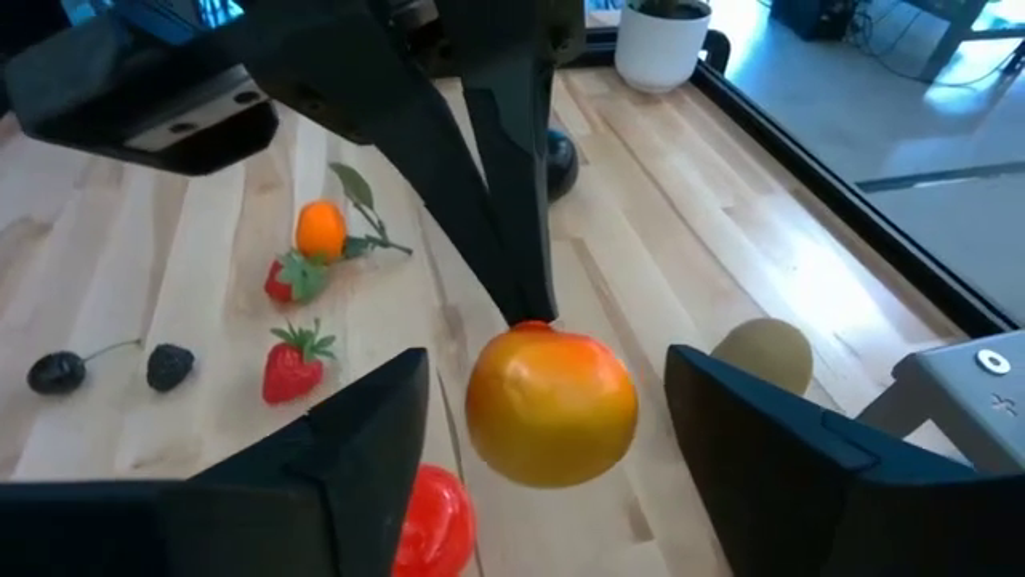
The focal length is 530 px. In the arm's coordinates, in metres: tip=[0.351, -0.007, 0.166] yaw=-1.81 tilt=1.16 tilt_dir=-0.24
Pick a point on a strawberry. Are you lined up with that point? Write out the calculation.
Strawberry: pixel (293, 371)
Spot straight below the gripper: (560, 374)
Gap right in the image ≈ -0.132 m
Gap up in the image ≈ 0.109 m
Image right, in the arm's axes = (cos(yaw), sin(yaw)) = (cos(-1.81), sin(-1.81)) = (-0.237, -0.972)
Image up, in the arm's axes = (-sin(yaw), cos(yaw)) = (0.972, -0.237)
Move = gap right × image right + gap up × image up = -0.132 × (-0.237, -0.972) + 0.109 × (0.972, -0.237) = (0.137, 0.102) m
Goal = tip + move = (0.351, -0.007) + (0.137, 0.102) = (0.488, 0.095) m
Distance to move = √(0.137² + 0.102²) = 0.171 m
Lined up (within 0.02 m)? 0.171 ≥ 0.02, so no
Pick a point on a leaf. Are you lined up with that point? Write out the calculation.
Leaf: pixel (354, 183)
Spot straight below the gripper: (560, 374)
Gap right in the image ≈ -0.123 m
Gap up in the image ≈ 0.254 m
Image right, in the arm's axes = (cos(yaw), sin(yaw)) = (cos(-1.81), sin(-1.81)) = (-0.237, -0.972)
Image up, in the arm's axes = (-sin(yaw), cos(yaw)) = (0.972, -0.237)
Move = gap right × image right + gap up × image up = -0.123 × (-0.237, -0.972) + 0.254 × (0.972, -0.237) = (0.276, 0.059) m
Goal = tip + move = (0.351, -0.007) + (0.276, 0.059) = (0.627, 0.052) m
Distance to move = √(0.276² + 0.059²) = 0.282 m
Lined up (within 0.02 m)? 0.282 ≥ 0.02, so no
